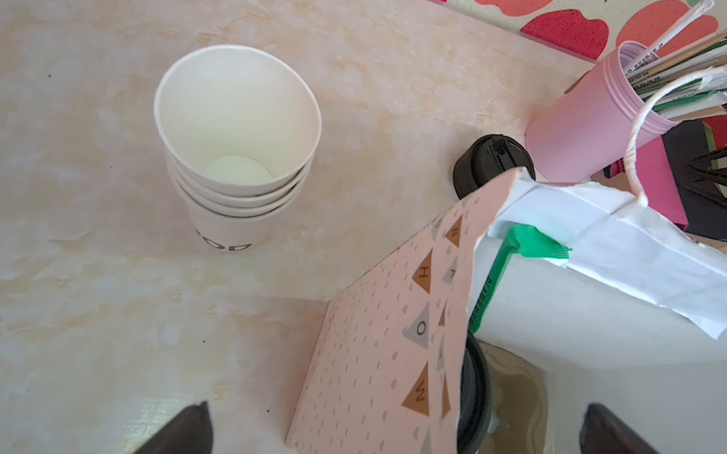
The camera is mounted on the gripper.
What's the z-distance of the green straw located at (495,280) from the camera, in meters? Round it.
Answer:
Somewhere near 0.19 m.
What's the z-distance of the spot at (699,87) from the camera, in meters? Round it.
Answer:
Somewhere near 0.34 m.
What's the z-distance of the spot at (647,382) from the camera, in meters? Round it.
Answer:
Somewhere near 0.27 m.
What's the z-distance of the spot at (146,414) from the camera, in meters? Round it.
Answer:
Somewhere near 0.30 m.
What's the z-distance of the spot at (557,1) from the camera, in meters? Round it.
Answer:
Somewhere near 0.59 m.
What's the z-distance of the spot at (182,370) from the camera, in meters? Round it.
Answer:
Somewhere near 0.32 m.
